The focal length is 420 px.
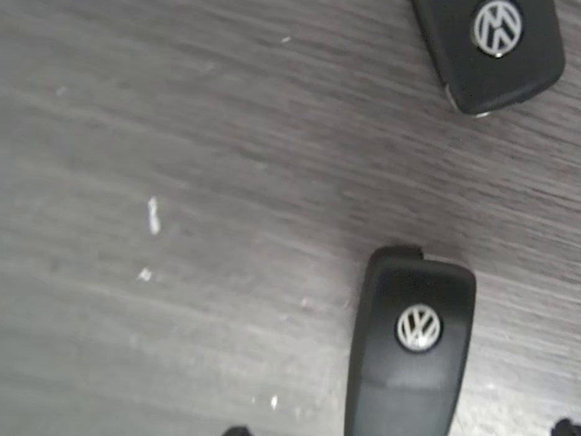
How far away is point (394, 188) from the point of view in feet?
0.397

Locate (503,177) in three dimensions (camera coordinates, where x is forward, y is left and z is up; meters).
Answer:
(0.113, -0.064, 0.012)

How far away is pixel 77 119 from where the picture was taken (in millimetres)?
136

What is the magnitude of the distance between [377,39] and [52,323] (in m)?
0.128

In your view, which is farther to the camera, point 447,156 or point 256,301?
point 256,301

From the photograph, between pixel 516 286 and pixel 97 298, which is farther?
pixel 97 298

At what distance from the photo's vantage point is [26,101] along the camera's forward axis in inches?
5.44

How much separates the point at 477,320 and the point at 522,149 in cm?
5.2

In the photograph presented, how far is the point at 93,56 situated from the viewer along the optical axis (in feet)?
0.434

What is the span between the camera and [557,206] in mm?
111

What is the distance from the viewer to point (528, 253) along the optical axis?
0.116 m

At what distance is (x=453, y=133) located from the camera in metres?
0.115

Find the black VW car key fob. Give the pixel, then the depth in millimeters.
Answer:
[409,355], 113 millimeters

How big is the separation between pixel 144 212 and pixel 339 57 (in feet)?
0.236

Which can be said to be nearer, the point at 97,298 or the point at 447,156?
the point at 447,156

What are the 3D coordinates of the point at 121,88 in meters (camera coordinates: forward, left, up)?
(0.132, 0.045, 0.034)

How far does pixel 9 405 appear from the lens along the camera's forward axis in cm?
15.8

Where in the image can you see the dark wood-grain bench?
[18, 149]

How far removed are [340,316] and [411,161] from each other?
0.167 feet
